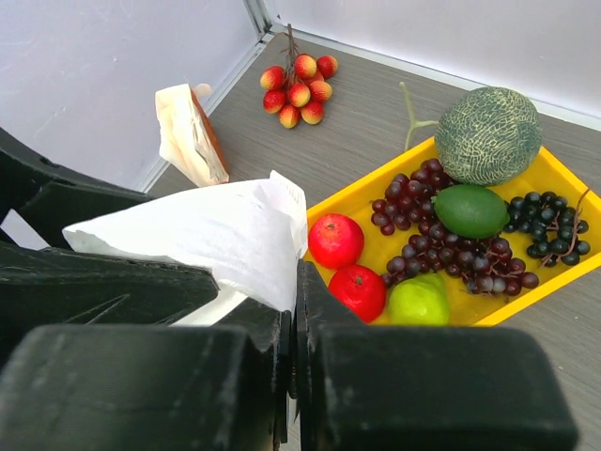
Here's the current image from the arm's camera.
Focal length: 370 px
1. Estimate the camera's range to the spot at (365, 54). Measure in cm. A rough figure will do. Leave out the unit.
69
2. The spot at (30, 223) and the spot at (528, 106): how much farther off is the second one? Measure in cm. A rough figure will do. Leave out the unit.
23
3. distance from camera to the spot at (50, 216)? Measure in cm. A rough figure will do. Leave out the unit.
18
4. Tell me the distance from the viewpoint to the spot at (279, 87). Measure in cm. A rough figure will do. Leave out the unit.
63
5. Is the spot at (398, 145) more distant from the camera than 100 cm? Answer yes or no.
No.
